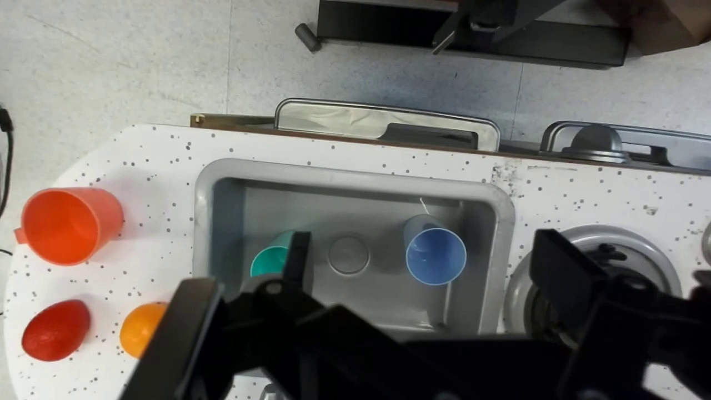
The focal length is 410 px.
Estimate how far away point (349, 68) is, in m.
0.83
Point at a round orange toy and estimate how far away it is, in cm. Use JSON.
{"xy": [141, 321], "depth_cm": 31.7}
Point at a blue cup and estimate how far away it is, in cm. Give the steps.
Pixel: (435, 250)
Opposite edges: (405, 252), (465, 246)
Apparent size = √((465 − 405)² + (252 − 246)²) = 60 px
Physical size ≈ 5.0 cm
Distance = focal length × physical size ÷ apparent size = 410 × 5.0 ÷ 60 = 34.2 cm
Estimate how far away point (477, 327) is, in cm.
32.3
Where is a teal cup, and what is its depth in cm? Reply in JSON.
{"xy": [270, 260], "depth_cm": 35.0}
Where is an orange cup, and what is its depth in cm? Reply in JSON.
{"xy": [73, 215], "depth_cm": 32.1}
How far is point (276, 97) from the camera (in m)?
0.85
